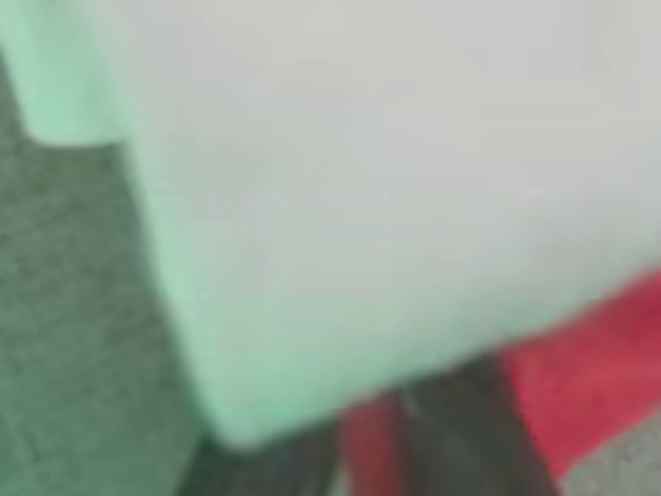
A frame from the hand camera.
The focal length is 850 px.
Does the camera see the point at (644, 448) from a shorter distance than the point at (28, 356)? Nope
Checking: how far is the point at (138, 404) from the point at (55, 344), in inches? 0.4
Depth to the point at (55, 344), please. (in inches) 3.5
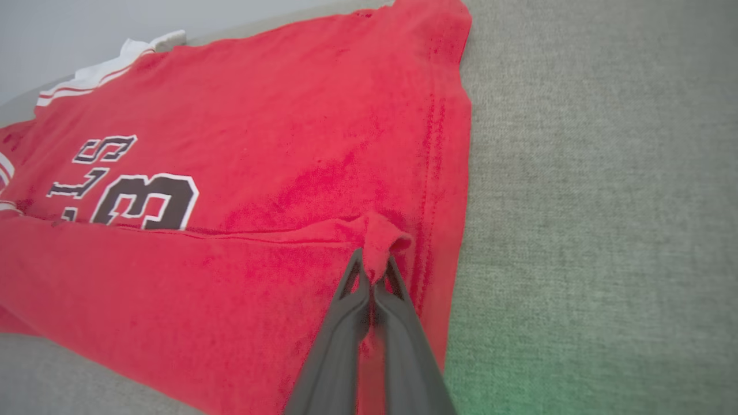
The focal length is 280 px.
Does the camera see the point at (242, 265) from a shorter distance than the point at (522, 317)? Nope
Checking: how far is the point at (522, 317) from the point at (97, 73), in inches? 16.9
Depth to the point at (47, 310), please. (in inches) 5.9
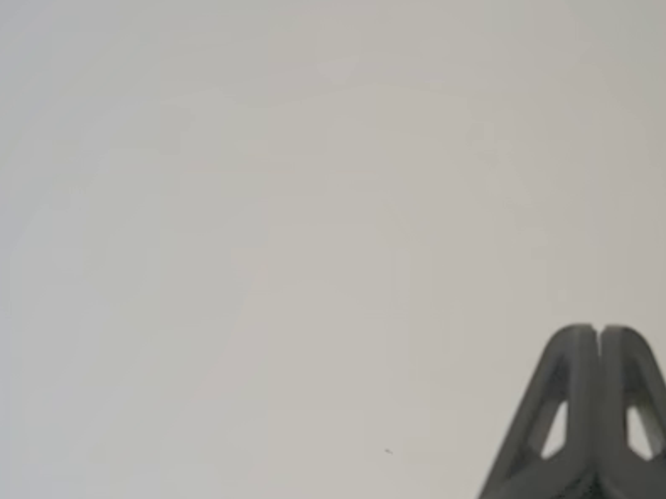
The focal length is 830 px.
Checking: how far is the point at (169, 466) from the point at (245, 51), in inches? 15.2
Depth to the point at (410, 194), please. (in inches) 25.5
